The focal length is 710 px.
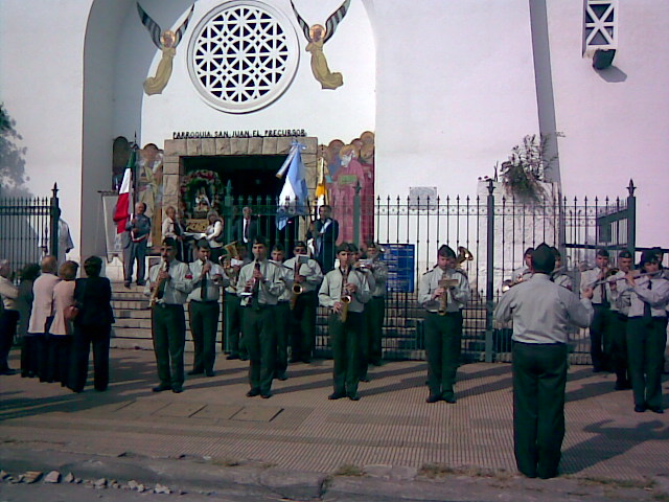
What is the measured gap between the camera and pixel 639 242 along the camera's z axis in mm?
14602

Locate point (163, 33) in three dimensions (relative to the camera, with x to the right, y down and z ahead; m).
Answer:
(-4.16, -5.29, 17.41)

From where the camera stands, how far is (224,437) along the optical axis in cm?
724

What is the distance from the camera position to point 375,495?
19.0ft

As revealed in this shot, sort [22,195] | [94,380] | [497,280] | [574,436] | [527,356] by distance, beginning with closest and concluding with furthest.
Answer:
1. [527,356]
2. [574,436]
3. [94,380]
4. [497,280]
5. [22,195]

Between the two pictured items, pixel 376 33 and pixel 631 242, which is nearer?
pixel 631 242

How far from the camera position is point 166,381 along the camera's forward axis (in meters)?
9.18

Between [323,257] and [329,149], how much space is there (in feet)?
14.6

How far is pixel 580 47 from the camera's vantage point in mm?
14969

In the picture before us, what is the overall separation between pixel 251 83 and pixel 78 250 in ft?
18.4

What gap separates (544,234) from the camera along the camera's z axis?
12.8 metres

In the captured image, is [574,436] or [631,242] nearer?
[574,436]

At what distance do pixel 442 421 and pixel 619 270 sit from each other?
3.76 metres

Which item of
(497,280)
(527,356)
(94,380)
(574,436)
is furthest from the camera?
(497,280)

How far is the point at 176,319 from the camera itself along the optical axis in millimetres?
8992

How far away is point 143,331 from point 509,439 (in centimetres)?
770

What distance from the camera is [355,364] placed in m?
8.84

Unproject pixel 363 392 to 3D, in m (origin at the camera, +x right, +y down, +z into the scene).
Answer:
(0.37, 1.85, 9.31)

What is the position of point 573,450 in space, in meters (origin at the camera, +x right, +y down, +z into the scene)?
(2.29, 1.91, 6.84)

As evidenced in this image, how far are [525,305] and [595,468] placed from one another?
5.24 ft

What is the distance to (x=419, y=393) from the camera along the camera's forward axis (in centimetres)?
926

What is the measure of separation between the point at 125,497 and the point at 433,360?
13.5 ft

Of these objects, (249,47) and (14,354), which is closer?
(14,354)
